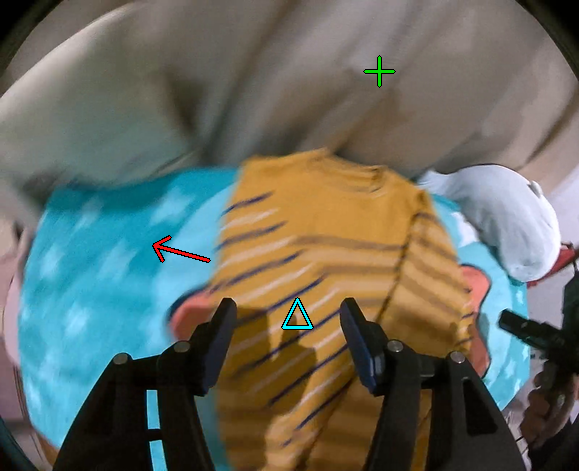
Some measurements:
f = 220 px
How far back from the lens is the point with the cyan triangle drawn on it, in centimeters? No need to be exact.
24 cm
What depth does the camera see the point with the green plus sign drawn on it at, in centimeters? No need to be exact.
20 cm
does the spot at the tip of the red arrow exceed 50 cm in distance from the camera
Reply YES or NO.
NO
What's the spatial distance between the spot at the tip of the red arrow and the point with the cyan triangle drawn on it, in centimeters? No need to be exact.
20 cm
